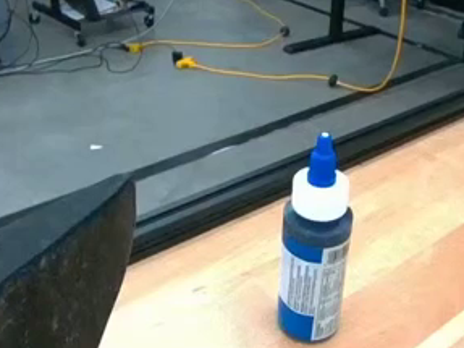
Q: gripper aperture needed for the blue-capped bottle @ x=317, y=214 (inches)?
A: 1.2
